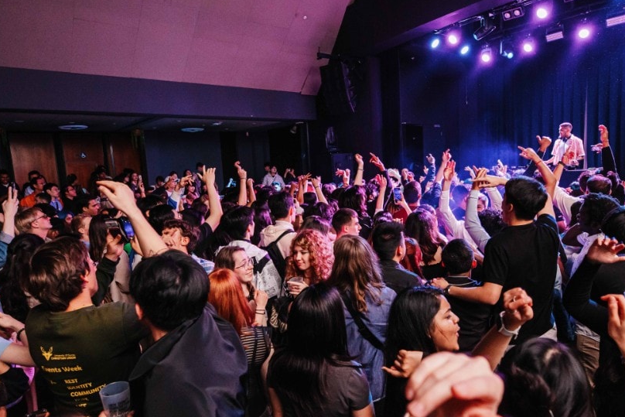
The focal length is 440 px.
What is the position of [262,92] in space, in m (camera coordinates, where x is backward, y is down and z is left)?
(-11.46, -2.93, 1.26)

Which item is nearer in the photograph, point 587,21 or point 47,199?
point 47,199

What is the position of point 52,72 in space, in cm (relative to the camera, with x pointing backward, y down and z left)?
(-855, -253, 485)

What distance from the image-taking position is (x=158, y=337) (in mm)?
1506

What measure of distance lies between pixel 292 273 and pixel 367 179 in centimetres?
954

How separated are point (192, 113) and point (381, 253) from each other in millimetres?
8563

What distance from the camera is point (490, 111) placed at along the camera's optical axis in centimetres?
1252

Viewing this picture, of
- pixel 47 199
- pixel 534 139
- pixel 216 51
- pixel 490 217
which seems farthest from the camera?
pixel 534 139

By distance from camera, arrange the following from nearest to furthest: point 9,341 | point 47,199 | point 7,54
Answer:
point 9,341 < point 47,199 < point 7,54

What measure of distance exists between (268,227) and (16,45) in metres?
7.07

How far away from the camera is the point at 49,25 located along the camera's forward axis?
796 cm

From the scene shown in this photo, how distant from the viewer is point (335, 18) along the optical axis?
11.1 m

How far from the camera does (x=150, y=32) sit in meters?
8.96

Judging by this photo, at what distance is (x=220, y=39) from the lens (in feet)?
32.2

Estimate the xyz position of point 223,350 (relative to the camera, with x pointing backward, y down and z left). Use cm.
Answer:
(-146, 47, 29)

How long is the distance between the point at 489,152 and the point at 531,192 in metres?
11.0

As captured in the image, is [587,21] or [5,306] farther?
[587,21]

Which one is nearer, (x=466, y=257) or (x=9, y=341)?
(x=9, y=341)

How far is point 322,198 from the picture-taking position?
5.48m

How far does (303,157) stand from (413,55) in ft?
13.5

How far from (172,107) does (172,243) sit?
7.91 metres

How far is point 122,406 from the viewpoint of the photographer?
1.30m

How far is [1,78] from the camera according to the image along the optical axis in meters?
8.03
